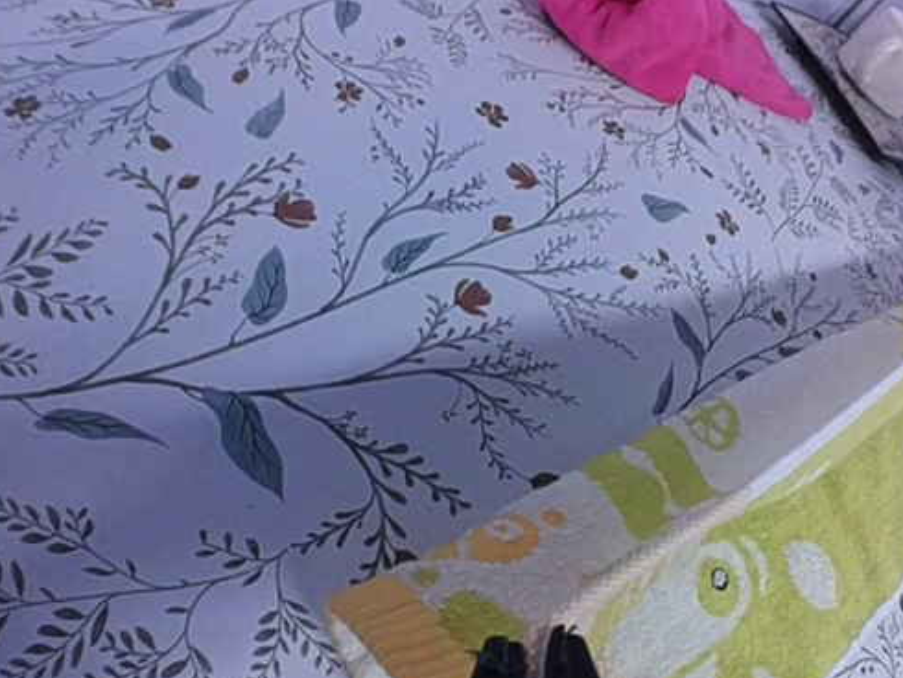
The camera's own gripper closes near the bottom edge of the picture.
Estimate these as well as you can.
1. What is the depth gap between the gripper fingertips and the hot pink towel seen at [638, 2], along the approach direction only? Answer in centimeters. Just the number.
31.8
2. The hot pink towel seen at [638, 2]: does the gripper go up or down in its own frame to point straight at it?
up
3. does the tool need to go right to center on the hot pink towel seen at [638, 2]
yes
